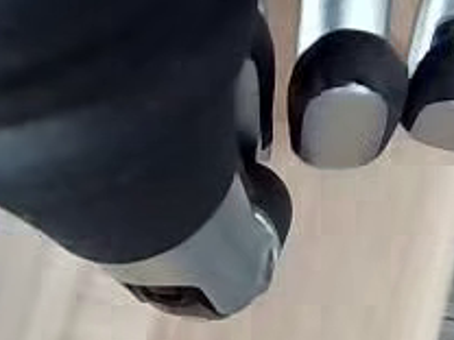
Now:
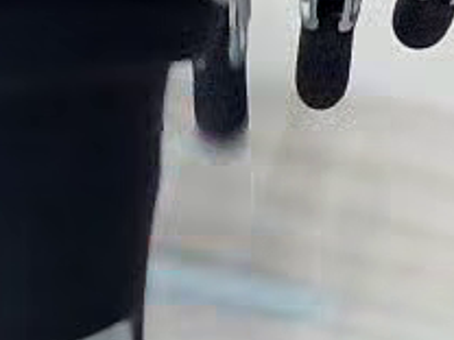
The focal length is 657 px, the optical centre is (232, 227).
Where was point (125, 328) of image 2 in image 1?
on the gripper
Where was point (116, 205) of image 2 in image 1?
on the gripper
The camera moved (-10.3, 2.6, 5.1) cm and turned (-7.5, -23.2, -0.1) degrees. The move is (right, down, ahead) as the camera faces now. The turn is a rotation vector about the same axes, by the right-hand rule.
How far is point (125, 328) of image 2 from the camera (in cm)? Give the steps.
In image 1: it moves with the camera, so can't triangulate
Depth ≈ 5.8 cm
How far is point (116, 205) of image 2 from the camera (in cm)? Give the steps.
In image 1: it moves with the camera, so can't triangulate
Depth ≈ 5.3 cm
